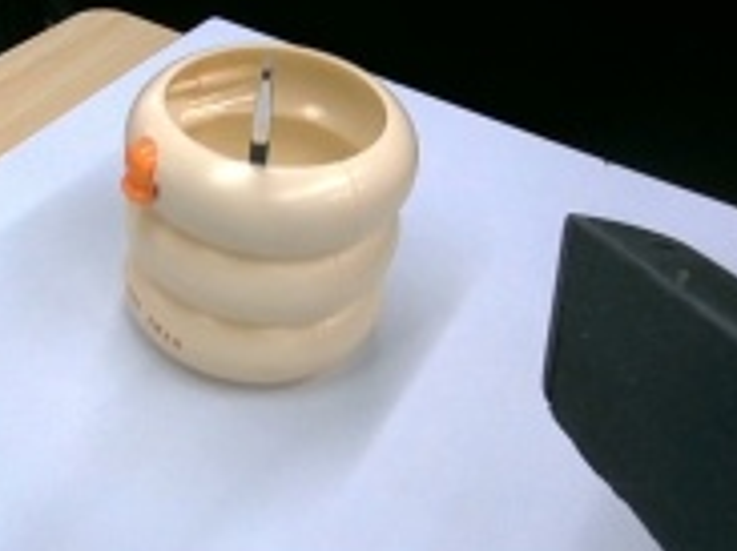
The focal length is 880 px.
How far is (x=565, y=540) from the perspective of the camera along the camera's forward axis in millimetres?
319

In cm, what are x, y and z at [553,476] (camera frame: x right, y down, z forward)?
(6.3, 7.1, 33.7)

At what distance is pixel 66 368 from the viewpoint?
0.33 metres

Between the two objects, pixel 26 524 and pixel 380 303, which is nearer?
pixel 26 524

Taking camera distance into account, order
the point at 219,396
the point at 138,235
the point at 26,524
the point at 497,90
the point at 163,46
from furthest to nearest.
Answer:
the point at 497,90, the point at 163,46, the point at 219,396, the point at 138,235, the point at 26,524

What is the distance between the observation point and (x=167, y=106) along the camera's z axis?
0.953ft

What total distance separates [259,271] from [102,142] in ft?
0.59

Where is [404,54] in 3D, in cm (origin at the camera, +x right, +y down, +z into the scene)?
(4.2, -26.9, 107.5)

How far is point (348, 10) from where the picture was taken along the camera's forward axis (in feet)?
3.53

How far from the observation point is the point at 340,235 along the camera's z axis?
29.2cm

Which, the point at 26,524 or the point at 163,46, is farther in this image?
the point at 163,46

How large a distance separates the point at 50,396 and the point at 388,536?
0.427 ft

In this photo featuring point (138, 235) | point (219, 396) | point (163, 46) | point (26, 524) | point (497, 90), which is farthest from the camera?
point (497, 90)

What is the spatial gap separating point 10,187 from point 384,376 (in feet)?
0.64

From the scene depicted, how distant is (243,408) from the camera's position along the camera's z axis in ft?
1.08

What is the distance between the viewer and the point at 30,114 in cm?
47.5

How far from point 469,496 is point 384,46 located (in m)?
0.84

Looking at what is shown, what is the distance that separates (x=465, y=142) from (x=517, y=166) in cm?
3.1

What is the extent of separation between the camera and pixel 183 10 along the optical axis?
1.23 meters

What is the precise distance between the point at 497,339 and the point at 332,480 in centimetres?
10.3

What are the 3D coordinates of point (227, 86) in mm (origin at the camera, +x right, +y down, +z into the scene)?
(-54, -73, 329)

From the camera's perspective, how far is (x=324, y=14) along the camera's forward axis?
1.09 m
